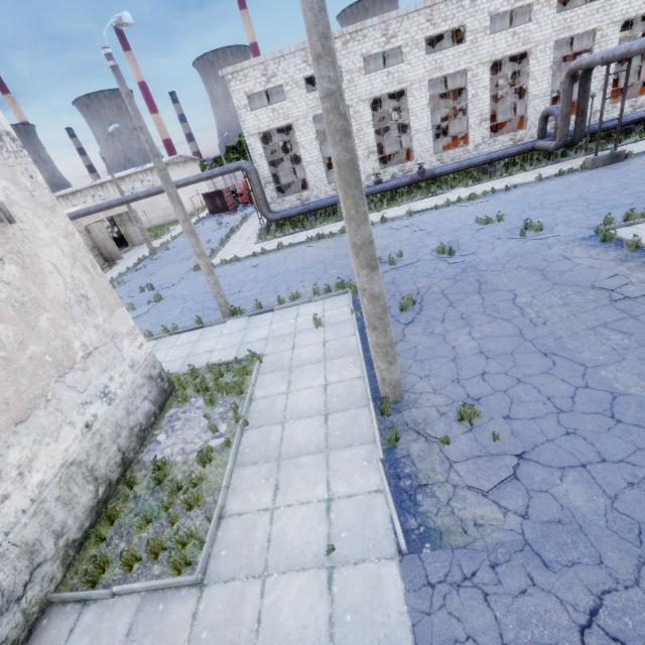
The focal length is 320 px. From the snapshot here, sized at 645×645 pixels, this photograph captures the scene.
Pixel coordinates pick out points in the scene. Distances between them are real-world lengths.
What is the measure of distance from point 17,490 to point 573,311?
1196 centimetres

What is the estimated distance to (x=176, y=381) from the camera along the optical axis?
33.0ft

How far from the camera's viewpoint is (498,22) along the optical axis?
34.2 m

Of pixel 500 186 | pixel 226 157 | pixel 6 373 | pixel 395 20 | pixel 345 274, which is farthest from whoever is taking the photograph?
pixel 226 157

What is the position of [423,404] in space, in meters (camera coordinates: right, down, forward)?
(2.14, 1.73, 6.81)

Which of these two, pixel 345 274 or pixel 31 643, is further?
pixel 345 274

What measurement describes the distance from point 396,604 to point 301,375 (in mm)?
5320

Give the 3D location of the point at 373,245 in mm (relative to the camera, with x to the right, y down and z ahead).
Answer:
(854, -1293, 5410)

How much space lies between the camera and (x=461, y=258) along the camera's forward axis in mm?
12484

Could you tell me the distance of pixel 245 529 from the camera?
18.0ft

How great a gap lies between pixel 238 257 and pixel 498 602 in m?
19.6

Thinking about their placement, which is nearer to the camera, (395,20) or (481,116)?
(395,20)

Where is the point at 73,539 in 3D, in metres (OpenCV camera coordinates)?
(-4.52, 3.94, 5.85)

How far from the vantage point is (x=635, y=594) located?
12.1ft

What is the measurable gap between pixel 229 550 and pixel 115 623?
70.1 inches

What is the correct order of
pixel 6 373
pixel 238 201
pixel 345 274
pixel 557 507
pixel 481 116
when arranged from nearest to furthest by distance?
pixel 557 507 < pixel 6 373 < pixel 345 274 < pixel 481 116 < pixel 238 201

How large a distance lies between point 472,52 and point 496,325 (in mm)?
25492

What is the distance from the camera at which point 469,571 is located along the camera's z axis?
423 centimetres

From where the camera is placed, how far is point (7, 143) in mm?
6336

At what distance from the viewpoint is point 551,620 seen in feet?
12.0

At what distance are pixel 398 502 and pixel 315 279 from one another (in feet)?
34.7

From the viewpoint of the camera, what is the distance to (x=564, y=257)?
34.5ft

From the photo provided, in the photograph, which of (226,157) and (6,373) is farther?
(226,157)
